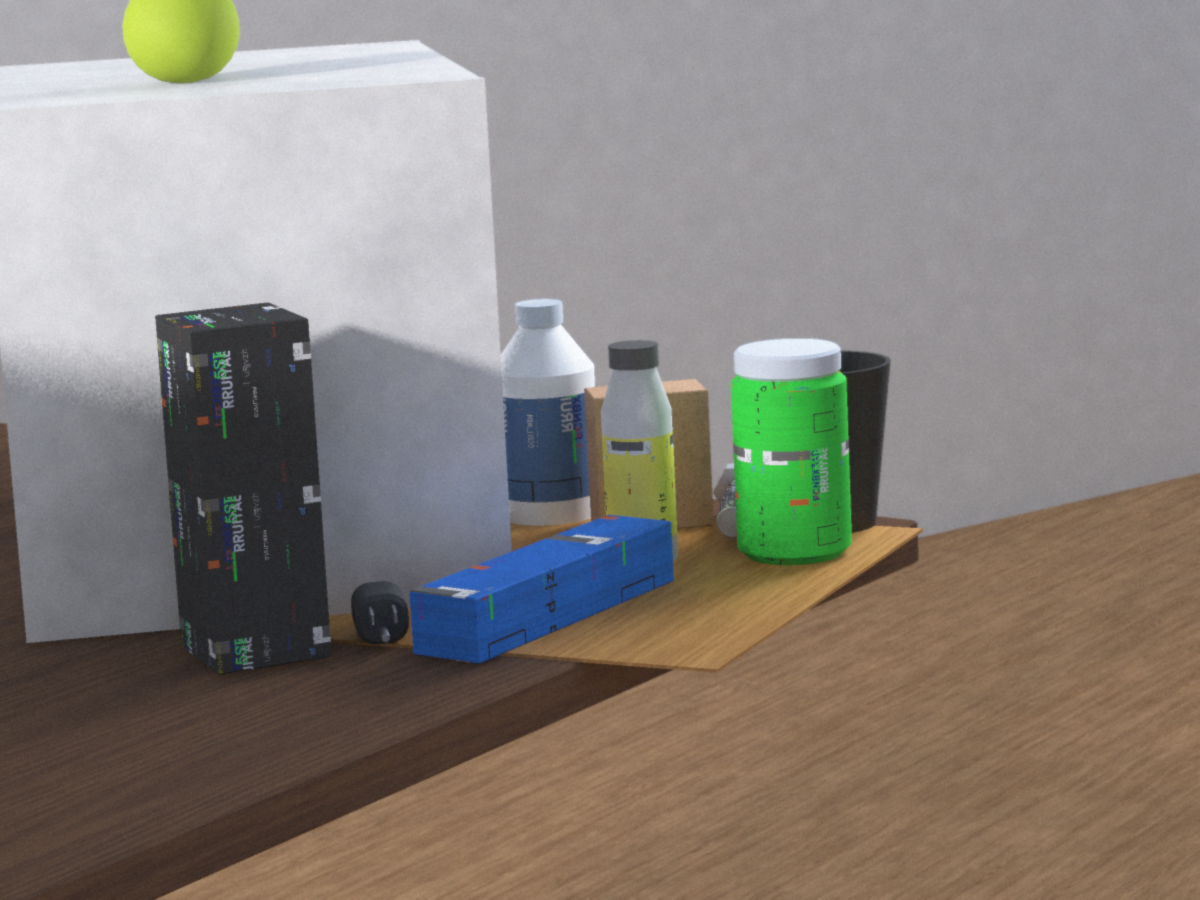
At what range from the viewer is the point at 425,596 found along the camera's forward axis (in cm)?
171.6

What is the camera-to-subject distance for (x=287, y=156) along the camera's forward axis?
176.9 centimetres

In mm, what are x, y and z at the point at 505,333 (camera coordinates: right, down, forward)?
(-152, -188, 5103)

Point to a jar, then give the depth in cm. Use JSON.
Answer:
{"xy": [791, 452], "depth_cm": 186.5}

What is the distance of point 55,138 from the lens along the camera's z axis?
1.745m

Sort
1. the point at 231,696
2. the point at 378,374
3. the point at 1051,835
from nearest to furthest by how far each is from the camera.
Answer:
1. the point at 231,696
2. the point at 378,374
3. the point at 1051,835

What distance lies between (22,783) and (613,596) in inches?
15.78

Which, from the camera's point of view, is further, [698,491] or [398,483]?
[698,491]

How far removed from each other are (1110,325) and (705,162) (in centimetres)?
101.2

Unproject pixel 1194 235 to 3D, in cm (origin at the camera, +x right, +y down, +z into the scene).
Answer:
(112.5, -40.6, 599.0)

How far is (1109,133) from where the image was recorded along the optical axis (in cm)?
582.3

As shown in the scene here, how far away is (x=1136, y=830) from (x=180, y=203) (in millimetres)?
2563

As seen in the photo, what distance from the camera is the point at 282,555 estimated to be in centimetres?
171.3

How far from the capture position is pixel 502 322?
5.096 m

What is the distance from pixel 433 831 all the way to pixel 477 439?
8.029 ft

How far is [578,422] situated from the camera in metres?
2.015

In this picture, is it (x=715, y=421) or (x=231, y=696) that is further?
(x=715, y=421)

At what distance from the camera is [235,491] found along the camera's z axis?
5.564 feet
